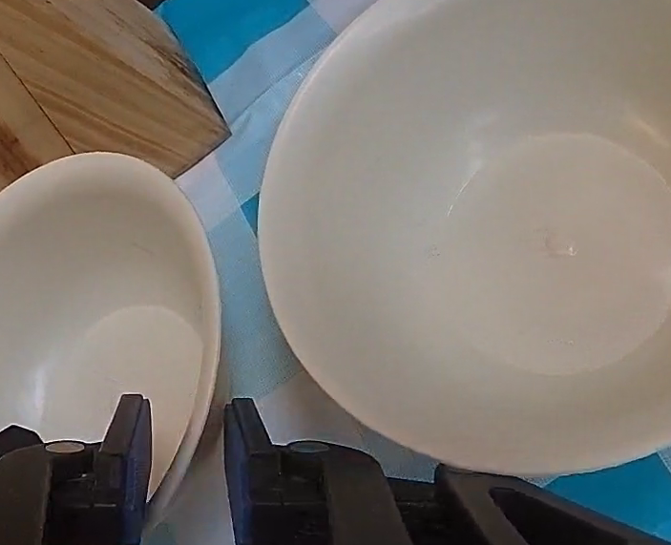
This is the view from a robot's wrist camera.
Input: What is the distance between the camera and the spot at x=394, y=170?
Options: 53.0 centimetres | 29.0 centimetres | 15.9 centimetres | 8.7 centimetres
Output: 15.9 centimetres
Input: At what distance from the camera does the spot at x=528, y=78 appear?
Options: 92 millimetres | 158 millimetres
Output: 158 millimetres
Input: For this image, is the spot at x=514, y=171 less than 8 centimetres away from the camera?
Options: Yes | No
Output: No
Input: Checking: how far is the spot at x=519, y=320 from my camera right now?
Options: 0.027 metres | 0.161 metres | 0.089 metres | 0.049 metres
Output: 0.161 metres
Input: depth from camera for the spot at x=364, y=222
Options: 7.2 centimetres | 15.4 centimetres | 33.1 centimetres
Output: 15.4 centimetres
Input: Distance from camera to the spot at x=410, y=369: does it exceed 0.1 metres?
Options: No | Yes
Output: Yes
